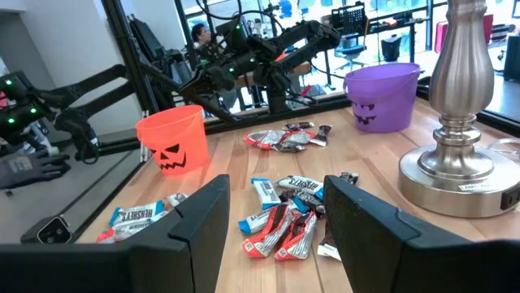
Q1. to point at the candy seen at <295, 248> how must the gripper move in left right and up down
[cm] Round it. Format: JSON Positive means right and down.
A1. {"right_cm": 3, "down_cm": 15}

Q2. What's the approach distance from the fingertips to the candy seen at <295, 248> in cm? Round it. Format: JSON
A2. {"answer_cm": 14}

